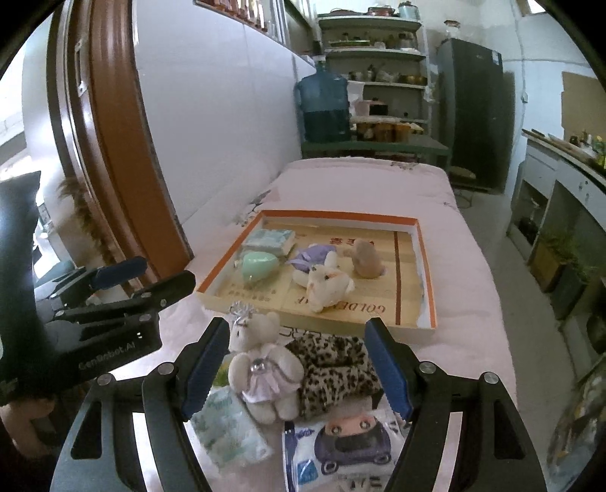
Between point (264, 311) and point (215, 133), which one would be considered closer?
point (264, 311)

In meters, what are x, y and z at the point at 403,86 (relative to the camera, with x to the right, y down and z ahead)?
(0.952, -1.562, 1.532)

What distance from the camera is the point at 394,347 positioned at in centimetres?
8.4

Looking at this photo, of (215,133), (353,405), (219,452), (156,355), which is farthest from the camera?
(215,133)

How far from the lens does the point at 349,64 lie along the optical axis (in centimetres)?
164.7

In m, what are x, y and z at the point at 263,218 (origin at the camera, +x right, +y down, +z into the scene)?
(-0.070, -0.080, 0.454)

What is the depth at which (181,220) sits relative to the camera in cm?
38.1

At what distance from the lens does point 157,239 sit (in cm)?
33.3

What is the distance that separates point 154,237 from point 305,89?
1.087 m

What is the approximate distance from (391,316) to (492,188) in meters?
2.464

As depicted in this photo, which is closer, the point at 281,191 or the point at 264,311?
the point at 264,311

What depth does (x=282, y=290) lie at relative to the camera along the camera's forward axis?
31.8 cm

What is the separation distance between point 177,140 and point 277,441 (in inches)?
18.20

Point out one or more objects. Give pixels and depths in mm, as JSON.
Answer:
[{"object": "leopard-print pouch", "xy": [336, 369], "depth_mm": 184}, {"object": "orange-rimmed cardboard tray", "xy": [425, 298], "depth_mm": 260}, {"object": "lilac dress", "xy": [264, 372], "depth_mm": 180}]

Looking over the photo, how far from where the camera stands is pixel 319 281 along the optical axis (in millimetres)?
273

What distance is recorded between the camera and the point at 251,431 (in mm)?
155

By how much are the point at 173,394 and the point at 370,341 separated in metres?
0.086

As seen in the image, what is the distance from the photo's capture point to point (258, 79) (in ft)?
1.946
